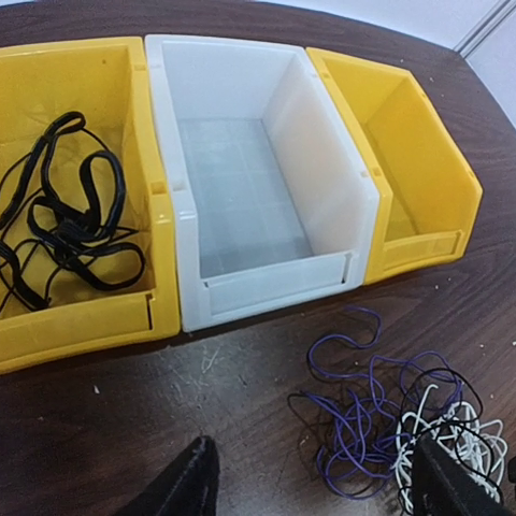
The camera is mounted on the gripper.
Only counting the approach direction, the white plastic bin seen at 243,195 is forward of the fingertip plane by 19.7 centimetres.
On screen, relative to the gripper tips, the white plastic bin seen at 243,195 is higher.
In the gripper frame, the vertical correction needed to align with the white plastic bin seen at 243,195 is 2.9 centimetres up.
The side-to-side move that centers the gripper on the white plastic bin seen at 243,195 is 5.4 centimetres to the left.
